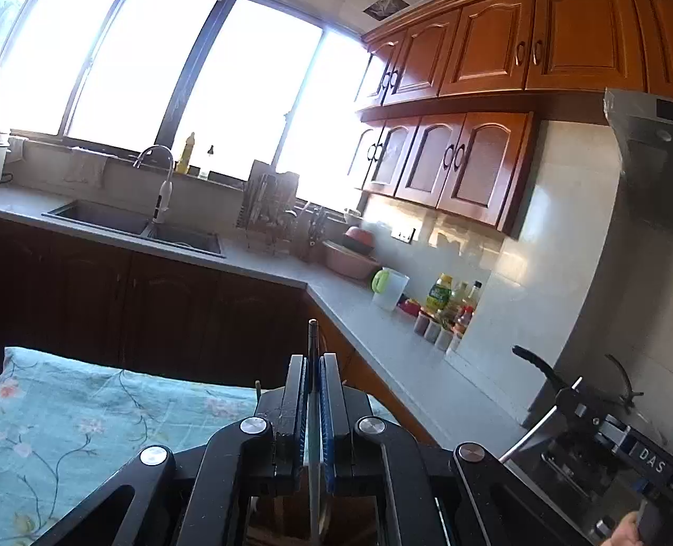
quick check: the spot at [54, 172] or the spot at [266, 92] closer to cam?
the spot at [54, 172]
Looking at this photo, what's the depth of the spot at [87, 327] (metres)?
1.01 meters
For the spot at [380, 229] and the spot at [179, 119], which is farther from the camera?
the spot at [380, 229]
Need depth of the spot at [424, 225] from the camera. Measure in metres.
1.63 meters
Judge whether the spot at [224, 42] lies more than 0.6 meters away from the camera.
yes
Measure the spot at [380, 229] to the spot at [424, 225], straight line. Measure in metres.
0.39 meters
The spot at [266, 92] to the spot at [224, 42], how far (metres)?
0.42 meters
